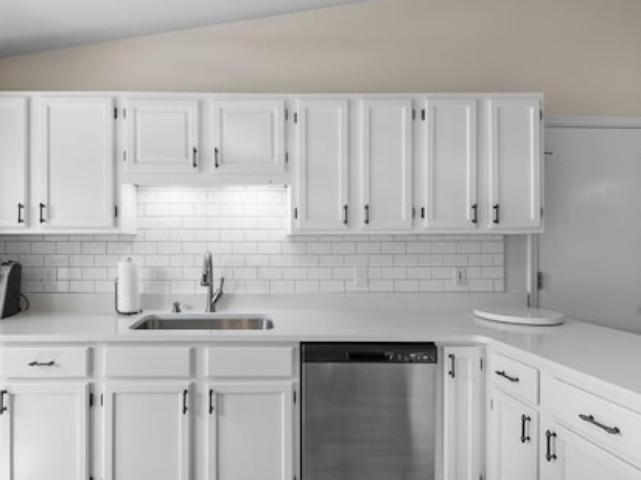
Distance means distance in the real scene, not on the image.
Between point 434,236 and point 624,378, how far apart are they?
1566mm

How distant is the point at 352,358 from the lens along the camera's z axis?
240 cm

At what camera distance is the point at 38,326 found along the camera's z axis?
2.36m

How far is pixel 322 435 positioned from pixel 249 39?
2323mm

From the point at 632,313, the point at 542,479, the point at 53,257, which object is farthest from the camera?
the point at 632,313

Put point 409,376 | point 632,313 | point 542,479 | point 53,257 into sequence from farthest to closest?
point 632,313 > point 53,257 > point 409,376 > point 542,479

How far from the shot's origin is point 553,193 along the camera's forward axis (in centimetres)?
329

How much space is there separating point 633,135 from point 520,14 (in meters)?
1.03

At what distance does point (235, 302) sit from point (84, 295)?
932 mm

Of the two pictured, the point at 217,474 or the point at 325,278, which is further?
the point at 325,278

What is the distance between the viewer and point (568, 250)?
3.32 metres

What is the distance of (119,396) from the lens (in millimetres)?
2222

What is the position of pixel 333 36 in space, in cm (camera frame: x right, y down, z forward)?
(7, -126, 314)

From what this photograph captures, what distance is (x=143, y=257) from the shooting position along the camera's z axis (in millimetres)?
2956

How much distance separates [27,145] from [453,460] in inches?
108

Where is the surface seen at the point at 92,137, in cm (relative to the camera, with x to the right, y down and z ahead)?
(-126, -57, 259)

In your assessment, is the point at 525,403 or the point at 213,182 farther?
the point at 213,182

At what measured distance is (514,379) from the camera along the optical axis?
7.38ft

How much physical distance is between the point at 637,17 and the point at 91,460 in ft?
13.2

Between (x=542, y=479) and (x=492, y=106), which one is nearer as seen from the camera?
(x=542, y=479)

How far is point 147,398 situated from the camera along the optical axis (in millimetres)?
2244

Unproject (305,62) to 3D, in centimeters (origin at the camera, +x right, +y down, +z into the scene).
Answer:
(-11, -110, 311)

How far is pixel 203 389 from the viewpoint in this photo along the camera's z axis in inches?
90.4
